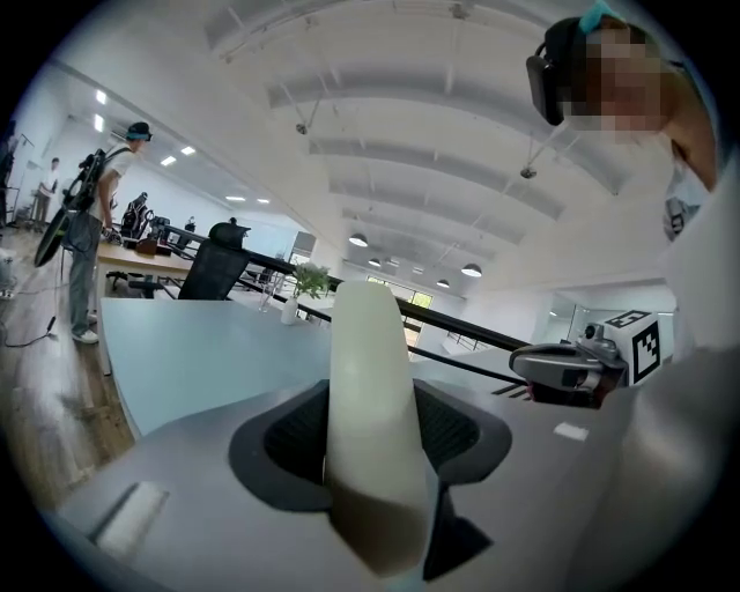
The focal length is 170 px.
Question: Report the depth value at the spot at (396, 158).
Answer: Close to 2.78 meters.

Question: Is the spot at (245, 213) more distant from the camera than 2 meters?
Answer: yes

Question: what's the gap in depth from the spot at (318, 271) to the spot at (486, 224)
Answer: Looks like 2.80 meters.

